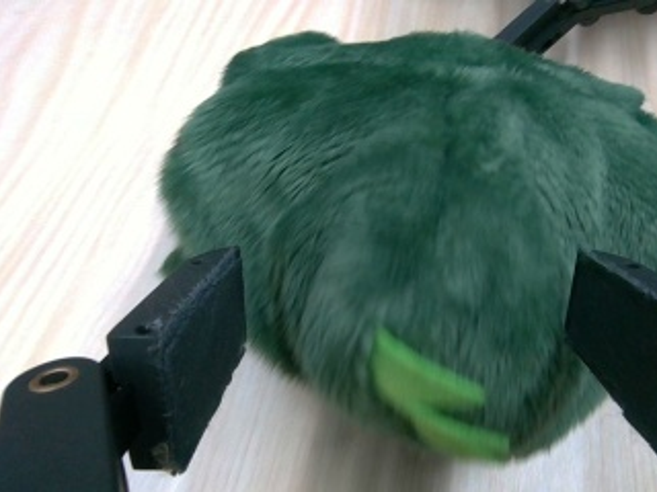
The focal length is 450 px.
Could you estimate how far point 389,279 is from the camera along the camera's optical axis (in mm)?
122

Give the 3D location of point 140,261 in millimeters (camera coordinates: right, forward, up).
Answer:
(-70, 173, -6)

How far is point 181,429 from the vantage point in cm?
7.3

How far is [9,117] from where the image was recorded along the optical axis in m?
0.209

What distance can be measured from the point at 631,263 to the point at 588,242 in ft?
0.102

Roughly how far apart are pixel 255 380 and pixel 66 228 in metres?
0.097

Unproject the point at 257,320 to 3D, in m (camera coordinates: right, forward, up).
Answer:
(-0.021, 0.134, -0.022)

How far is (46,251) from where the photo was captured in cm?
17.6

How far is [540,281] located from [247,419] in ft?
0.325

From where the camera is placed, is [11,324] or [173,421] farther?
[11,324]

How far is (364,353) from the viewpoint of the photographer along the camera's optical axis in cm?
12.0

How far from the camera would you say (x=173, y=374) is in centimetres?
7.0

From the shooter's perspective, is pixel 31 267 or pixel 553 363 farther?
pixel 31 267

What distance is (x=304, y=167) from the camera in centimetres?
14.4

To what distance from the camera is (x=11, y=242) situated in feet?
0.586

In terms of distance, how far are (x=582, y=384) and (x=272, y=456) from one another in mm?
92

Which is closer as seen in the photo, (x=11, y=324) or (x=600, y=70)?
(x=11, y=324)

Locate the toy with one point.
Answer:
(426,185)
